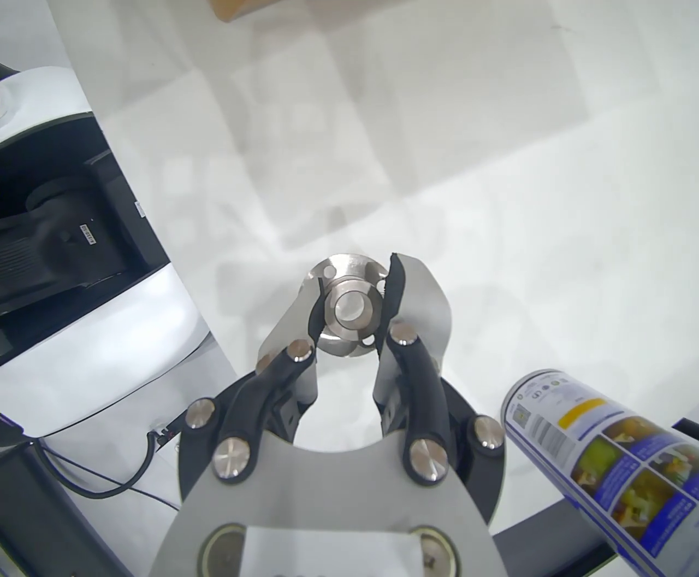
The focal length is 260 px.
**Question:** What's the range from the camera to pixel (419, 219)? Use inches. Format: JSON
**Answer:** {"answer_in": 6.7}

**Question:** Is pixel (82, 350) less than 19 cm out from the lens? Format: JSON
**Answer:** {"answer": false}

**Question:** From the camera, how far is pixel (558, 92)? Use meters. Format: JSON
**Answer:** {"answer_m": 0.161}

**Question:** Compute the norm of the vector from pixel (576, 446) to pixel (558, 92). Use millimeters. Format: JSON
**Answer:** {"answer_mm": 223}

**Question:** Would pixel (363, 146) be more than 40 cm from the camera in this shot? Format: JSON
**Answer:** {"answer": false}

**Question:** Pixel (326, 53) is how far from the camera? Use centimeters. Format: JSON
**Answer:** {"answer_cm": 15.4}

